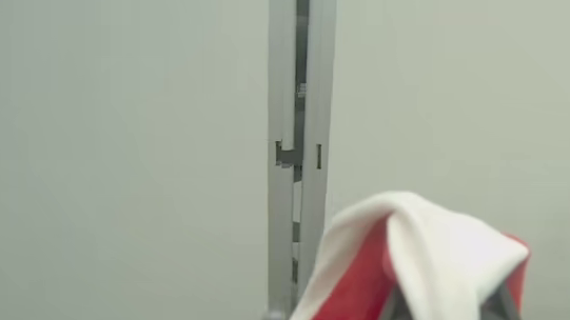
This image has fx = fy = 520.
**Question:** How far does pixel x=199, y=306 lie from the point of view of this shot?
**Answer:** The range from the camera to pixel x=199, y=306 is 80.9cm.

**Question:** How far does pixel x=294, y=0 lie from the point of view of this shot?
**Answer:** The range from the camera to pixel x=294, y=0 is 71.3cm.

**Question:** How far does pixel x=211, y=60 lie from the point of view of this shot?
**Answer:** The range from the camera to pixel x=211, y=60 is 73.0cm.

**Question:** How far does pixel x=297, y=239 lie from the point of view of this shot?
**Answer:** The range from the camera to pixel x=297, y=239 is 79.3cm.

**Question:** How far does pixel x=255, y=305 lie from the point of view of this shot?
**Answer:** The range from the camera to pixel x=255, y=305 is 81.0cm.

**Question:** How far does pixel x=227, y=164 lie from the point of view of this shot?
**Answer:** The range from the camera to pixel x=227, y=164 is 76.1cm.

